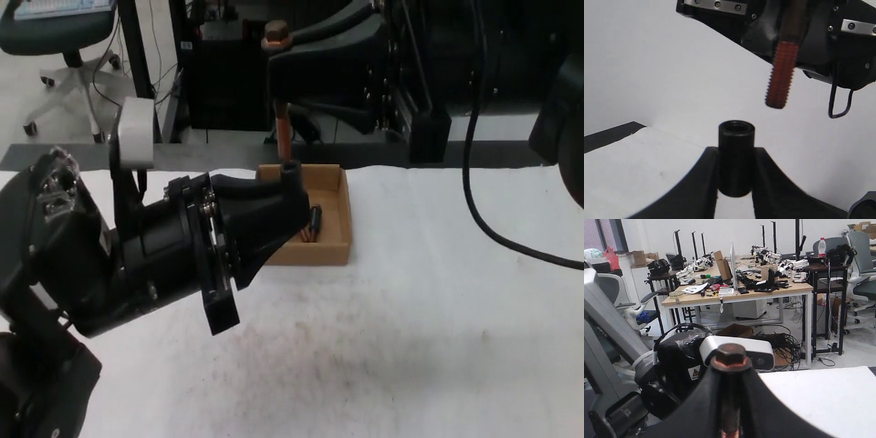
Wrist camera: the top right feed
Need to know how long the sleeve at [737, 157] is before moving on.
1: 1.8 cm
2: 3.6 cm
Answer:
2
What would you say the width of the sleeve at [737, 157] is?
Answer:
1.7 cm
